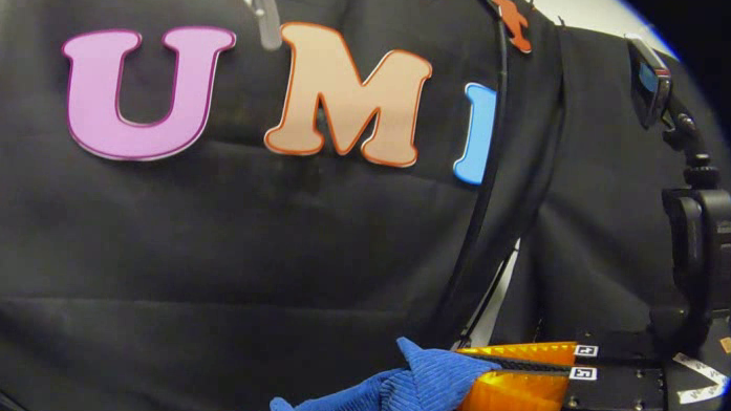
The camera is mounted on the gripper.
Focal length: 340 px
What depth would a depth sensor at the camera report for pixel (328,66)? 0.564 metres
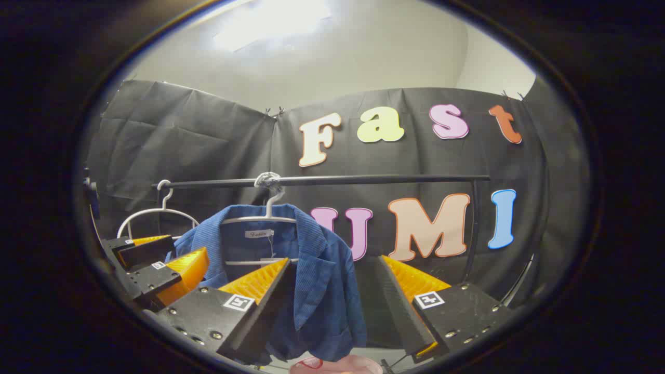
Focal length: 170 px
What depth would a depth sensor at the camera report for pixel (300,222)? 0.304 metres
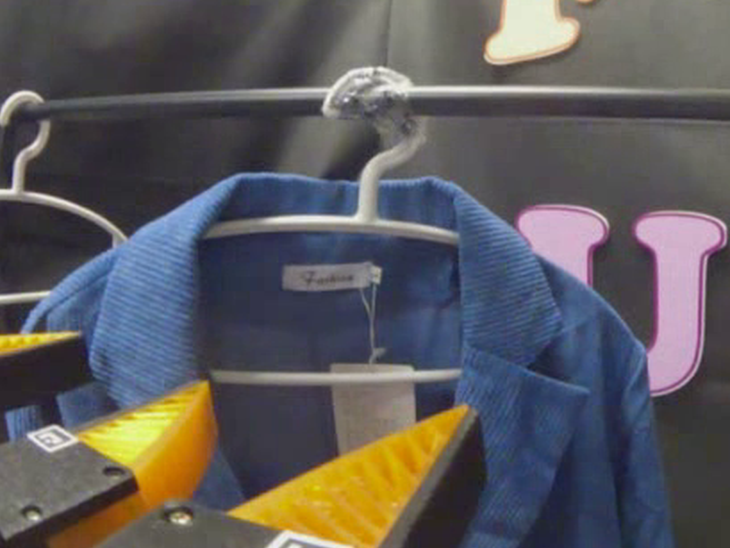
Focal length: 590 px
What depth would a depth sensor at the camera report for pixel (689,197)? 0.594 metres
